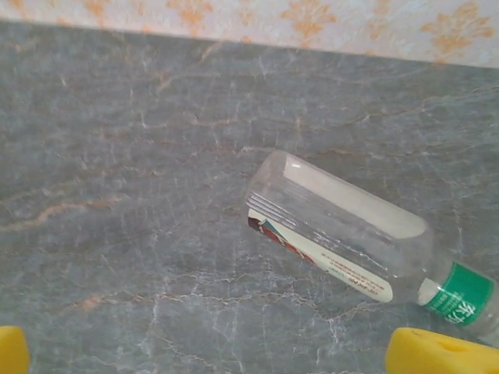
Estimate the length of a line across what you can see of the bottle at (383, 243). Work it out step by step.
Real size ≈ 6.5 cm
Edges: (361, 290), (400, 209)
Size in pixels = √((400 - 361)² + (290 - 209)²) = 90 px
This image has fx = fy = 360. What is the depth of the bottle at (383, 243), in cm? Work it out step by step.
Depth = focal length · real size / size in pixels = 360 · 6.5 / 90 = 26.0 cm
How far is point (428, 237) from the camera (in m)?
0.244
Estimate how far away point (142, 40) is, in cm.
47.5
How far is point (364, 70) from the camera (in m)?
0.391
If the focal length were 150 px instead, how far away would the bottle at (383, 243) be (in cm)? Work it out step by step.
Depth = focal length · real size / size in pixels = 150 · 6.5 / 90 = 10.8 cm
